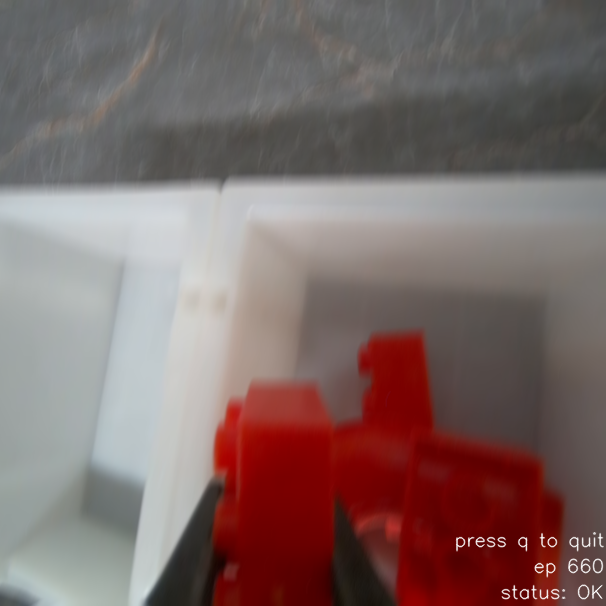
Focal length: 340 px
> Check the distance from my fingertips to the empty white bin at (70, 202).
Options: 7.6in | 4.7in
4.7in
